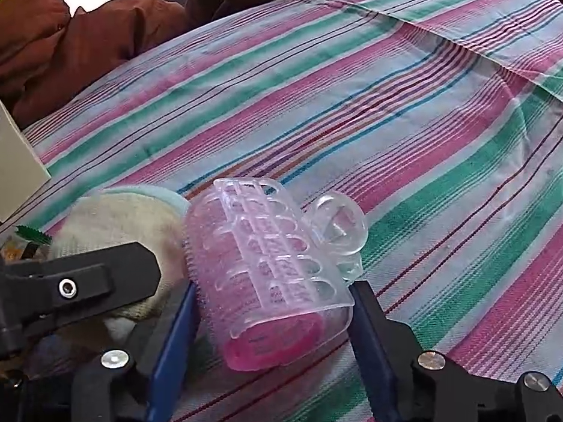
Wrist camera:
Query: From the camera's view, does putting your hand on the left side of the pink hair curler and pushing move the pink hair curler toward the sock near (118, 226)?
Result: no
Query: For the slowest grab of the sock near (118, 226), should the gripper parked at the left or right edge of the picture be used?
Result: right
